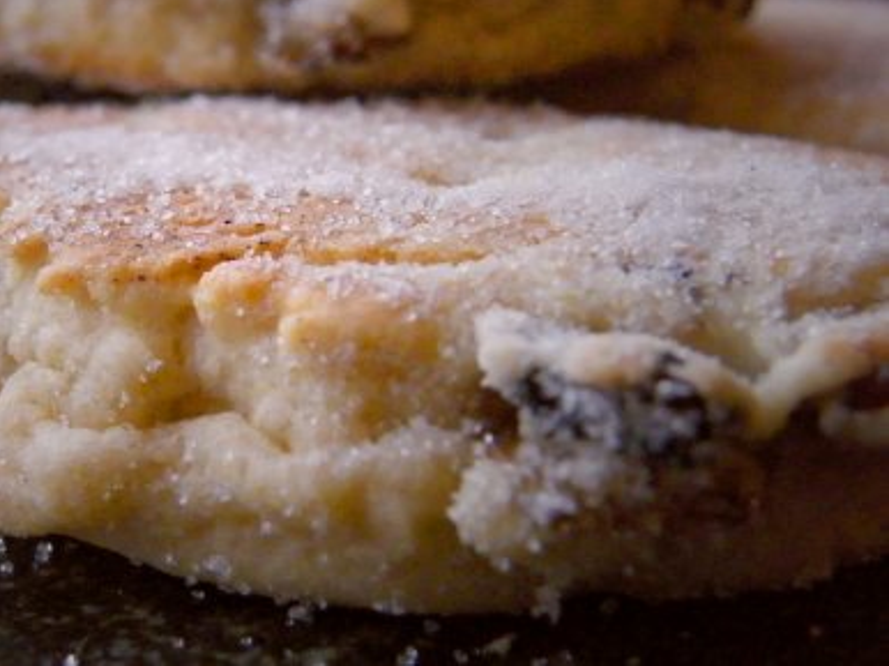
If you measured from the camera, would the raisin @ (620, 413) or the spot at pixel (344, 42) be closer? Use a full sentence. -> Comparing the raisin @ (620, 413) and the spot at pixel (344, 42), the smaller distance from the camera belongs to the raisin @ (620, 413).
For this image, determine the depth of the spot at pixel (680, 418). I need it in centimetres. Use a full sentence. -> In this image, the depth of the spot at pixel (680, 418) is roughly 13.7 centimetres.
Say the depth of the spot at pixel (157, 312). I need it in centimetres. Use a full sentence. -> The spot at pixel (157, 312) is at a depth of 15.0 centimetres.
